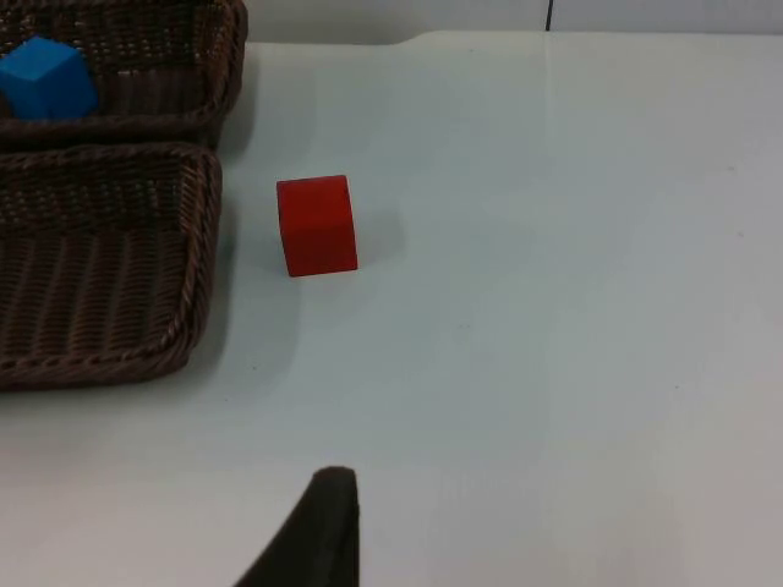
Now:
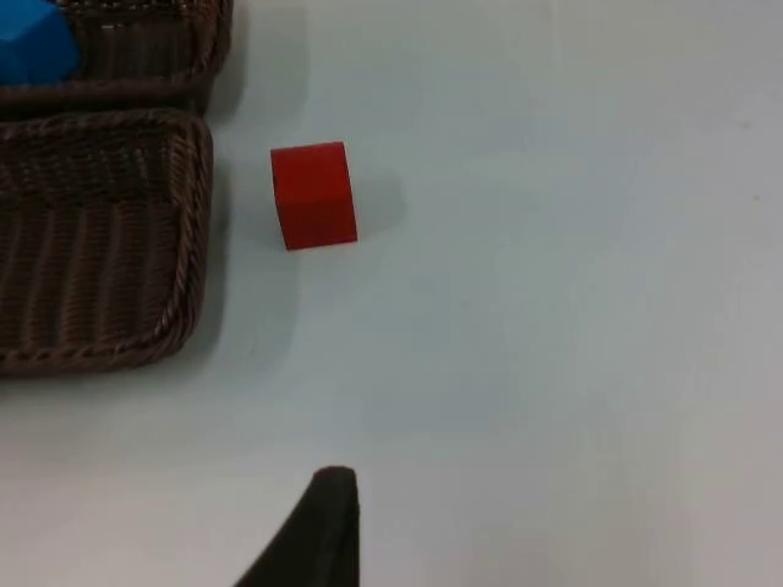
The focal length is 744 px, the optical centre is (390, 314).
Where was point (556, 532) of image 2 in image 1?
[549, 544]
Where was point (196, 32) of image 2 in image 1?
[209, 79]
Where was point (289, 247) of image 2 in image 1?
[292, 274]
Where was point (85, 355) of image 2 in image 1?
[92, 362]
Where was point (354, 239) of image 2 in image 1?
[355, 267]
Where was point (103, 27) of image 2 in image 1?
[120, 73]
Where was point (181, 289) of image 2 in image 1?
[188, 303]
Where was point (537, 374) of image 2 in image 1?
[531, 394]
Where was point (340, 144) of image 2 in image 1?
[343, 177]
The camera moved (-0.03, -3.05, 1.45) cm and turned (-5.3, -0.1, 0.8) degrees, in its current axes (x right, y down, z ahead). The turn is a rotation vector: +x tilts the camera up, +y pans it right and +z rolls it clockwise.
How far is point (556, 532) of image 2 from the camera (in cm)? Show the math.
Same point in image 1: (549, 544)
Lens distortion: small
Without the rotation = (549, 544) rotated by (5.3, 0.1, -0.8) degrees = (549, 468)
Parallax in y = 468 - 532 = -64 px
Pixels from centre = 468 - 314 = 154 px
Depth = (focal length * move down - pixels from centre * move ahead) / parallax = (744 * (-3.05) - 154 * 1.45) / (-64) = (-2269.2 - 223.3) / (-64) = -2492.5 / (-64) = 38.9 cm
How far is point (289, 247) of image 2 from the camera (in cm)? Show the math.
Same point in image 1: (292, 274)
Lens distortion: small
Without the rotation = (292, 274) rotated by (5.3, 0.1, -0.8) degrees = (291, 206)
Parallax in y = 206 - 247 = -41 px
Pixels from centre = 206 - 314 = -108 px
Depth = (focal length * move down - pixels from centre * move ahead) / parallax = (744 * (-3.05) - (-108) * 1.45) / (-41) = (-2269.2 - (-156.6)) / (-41) = -2112.6 / (-41) = 51.5 cm
